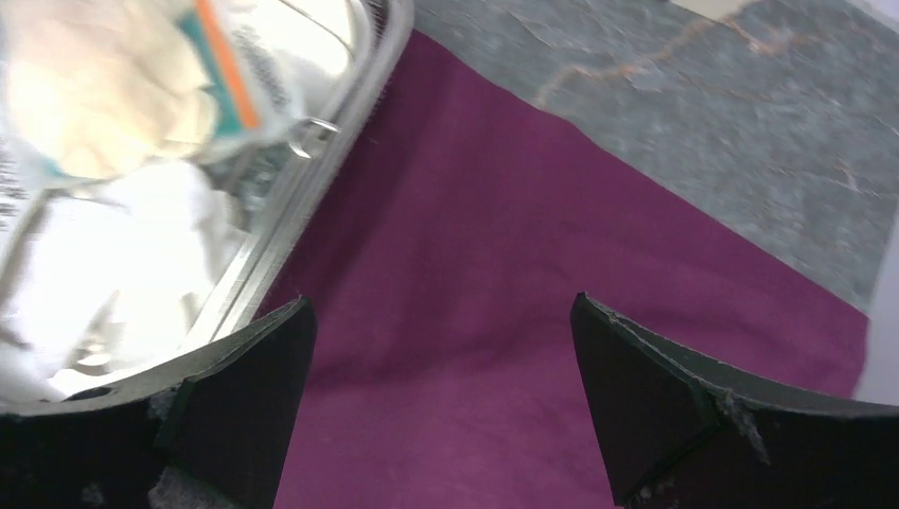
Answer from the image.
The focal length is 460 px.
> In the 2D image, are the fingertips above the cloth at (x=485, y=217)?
no
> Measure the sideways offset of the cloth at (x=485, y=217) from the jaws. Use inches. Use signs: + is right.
0.9
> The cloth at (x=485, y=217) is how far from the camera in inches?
10.0
